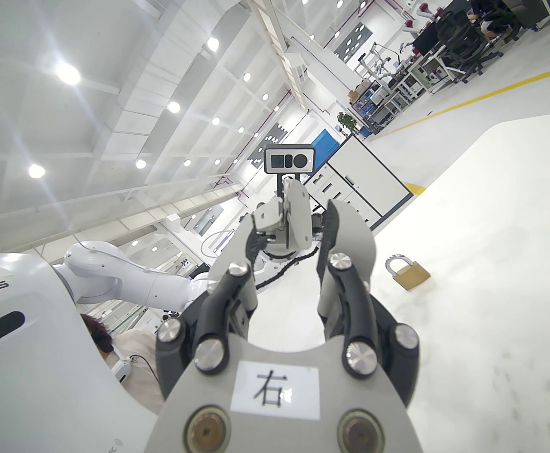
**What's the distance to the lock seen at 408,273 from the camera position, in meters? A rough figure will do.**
0.31 m

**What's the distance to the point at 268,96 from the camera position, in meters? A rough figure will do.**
5.84 m

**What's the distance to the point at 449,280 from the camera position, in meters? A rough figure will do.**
0.27 m

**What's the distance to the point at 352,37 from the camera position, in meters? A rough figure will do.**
5.36 m

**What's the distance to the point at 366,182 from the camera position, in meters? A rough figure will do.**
2.17 m

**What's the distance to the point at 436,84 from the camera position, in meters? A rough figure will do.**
4.09 m

